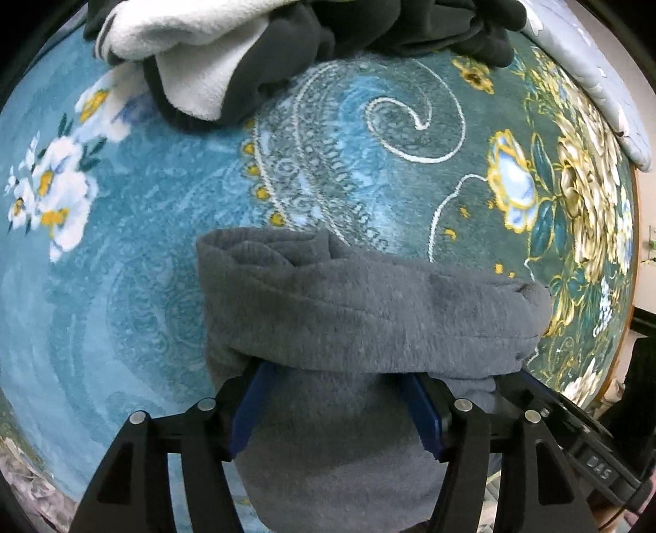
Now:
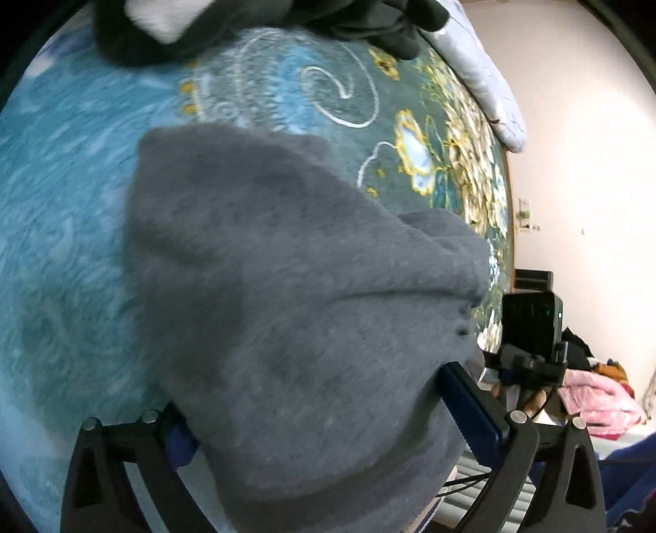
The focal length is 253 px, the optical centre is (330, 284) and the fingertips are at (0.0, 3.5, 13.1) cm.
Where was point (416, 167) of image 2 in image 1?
[514, 200]
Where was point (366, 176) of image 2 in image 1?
[444, 217]
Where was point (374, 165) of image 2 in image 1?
[455, 204]
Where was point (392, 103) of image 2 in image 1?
[485, 124]
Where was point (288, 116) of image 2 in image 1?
[351, 163]
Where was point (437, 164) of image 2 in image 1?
[543, 193]
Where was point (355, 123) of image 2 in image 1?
[434, 157]
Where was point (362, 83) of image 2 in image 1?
[445, 106]
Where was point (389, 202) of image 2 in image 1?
[471, 244]
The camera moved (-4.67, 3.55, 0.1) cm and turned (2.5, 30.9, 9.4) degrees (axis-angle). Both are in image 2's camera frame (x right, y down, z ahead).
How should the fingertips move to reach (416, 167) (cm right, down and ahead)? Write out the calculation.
In image 1: (514, 200)
Lens distortion: too large to triangulate
Depth ≈ 21.3 cm
Right of the camera ≈ 8.2 cm
Down from the camera ≈ -11.2 cm
Offset = (right, down, depth) − fingertips = (8.2, -11.2, 21.3) − (0.0, 3.5, 13.1) = (8.2, -14.7, 8.2) cm
Between the fingers? no
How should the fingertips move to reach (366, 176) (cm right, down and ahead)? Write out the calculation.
In image 1: (444, 217)
Lens distortion: too large to triangulate
Depth ≈ 16.6 cm
Right of the camera ≈ 2.5 cm
Down from the camera ≈ -7.6 cm
Offset = (right, down, depth) − fingertips = (2.5, -7.6, 16.6) − (0.0, 3.5, 13.1) = (2.5, -11.1, 3.5) cm
Between the fingers? no
